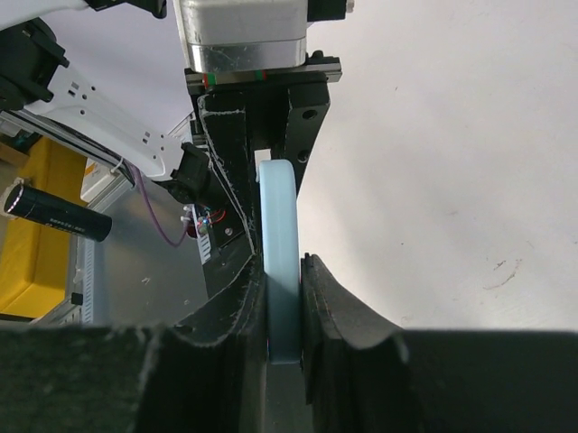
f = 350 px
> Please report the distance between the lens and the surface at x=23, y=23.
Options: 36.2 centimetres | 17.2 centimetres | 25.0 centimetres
36.2 centimetres
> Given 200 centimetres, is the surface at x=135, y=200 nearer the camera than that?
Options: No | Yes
Yes
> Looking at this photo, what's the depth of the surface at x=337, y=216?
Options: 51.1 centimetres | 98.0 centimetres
51.1 centimetres
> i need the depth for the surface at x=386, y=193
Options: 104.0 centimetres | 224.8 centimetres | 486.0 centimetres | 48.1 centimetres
48.1 centimetres
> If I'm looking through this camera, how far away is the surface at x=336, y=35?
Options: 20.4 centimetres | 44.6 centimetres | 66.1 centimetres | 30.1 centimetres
66.1 centimetres
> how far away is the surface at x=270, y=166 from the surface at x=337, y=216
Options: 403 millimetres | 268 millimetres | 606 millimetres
403 millimetres
